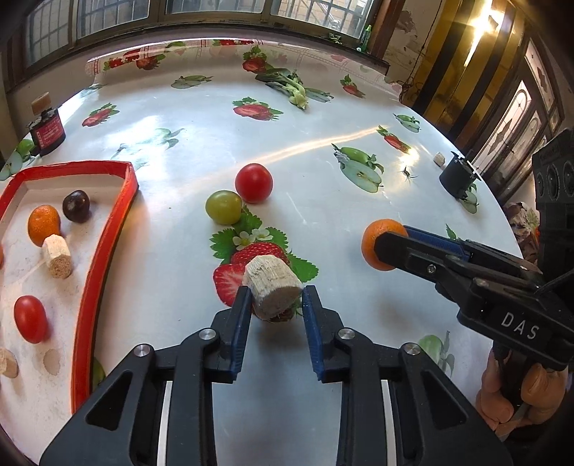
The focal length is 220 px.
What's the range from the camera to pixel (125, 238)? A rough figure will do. 0.14 m
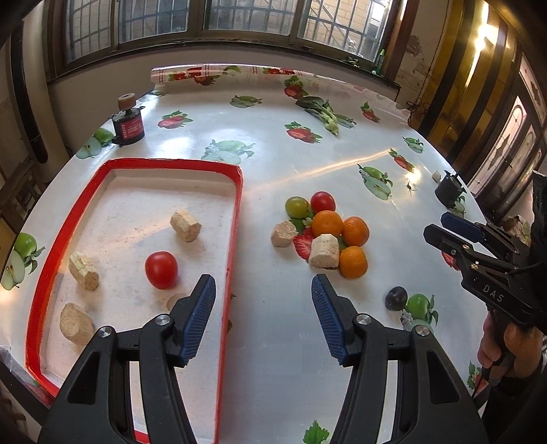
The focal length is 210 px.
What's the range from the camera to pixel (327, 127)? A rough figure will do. 0.43 m
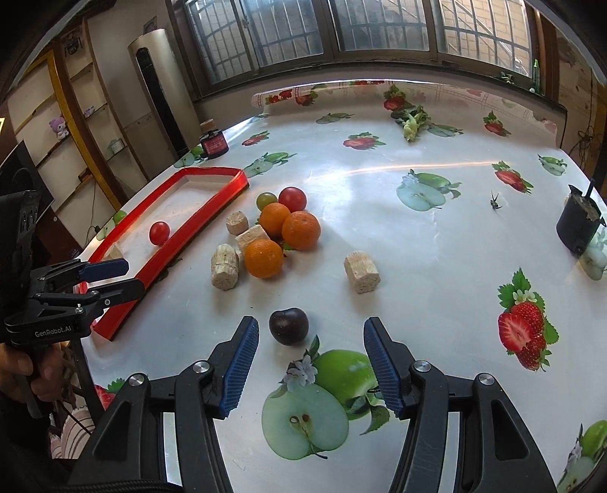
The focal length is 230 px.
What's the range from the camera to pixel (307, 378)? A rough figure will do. 0.15 m
